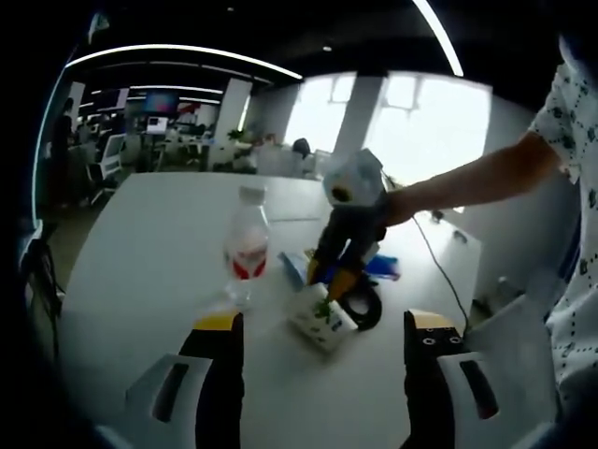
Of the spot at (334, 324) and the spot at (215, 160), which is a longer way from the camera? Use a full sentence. Of the spot at (334, 324) and the spot at (215, 160), the more distant from the viewpoint is the spot at (215, 160).
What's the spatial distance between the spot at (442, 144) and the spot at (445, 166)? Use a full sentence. The spot at (442, 144) and the spot at (445, 166) are 0.29 m apart.
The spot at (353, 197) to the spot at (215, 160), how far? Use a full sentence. The estimated distance from the spot at (215, 160) to the spot at (353, 197) is 3.00 m.
